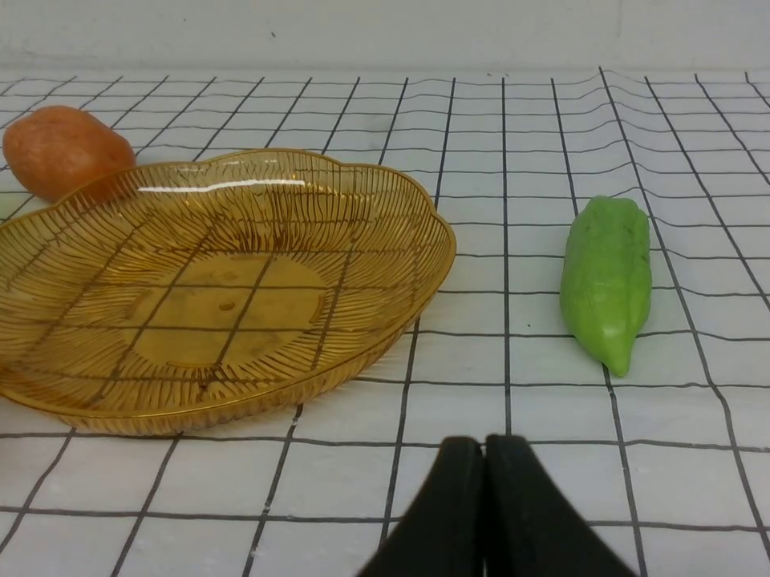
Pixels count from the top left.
Before the grasp: does the cucumber at (607, 269) fit within a 0.096 m grip aperture? Write 1 for yes and 0 for no.
1

What distance is the cucumber at (607, 269) from the camera at?
0.355 m

